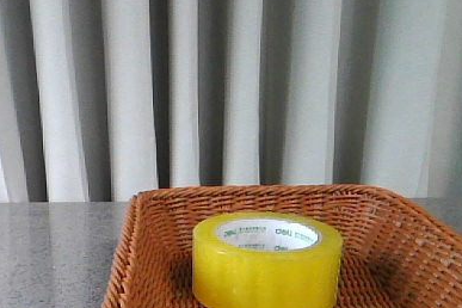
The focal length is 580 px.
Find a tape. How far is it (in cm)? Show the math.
Location: (266, 266)
Opposite edges: (192, 266), (338, 266)
Size in pixels = 338 - 192 = 146 px
Real size ~ 10.6 cm
Distance = focal length * real size / size in pixels = 580 * 10.6 / 146 = 42.1 cm
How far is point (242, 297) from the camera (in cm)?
41.2
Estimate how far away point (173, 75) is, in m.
0.738
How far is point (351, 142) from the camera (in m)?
0.788
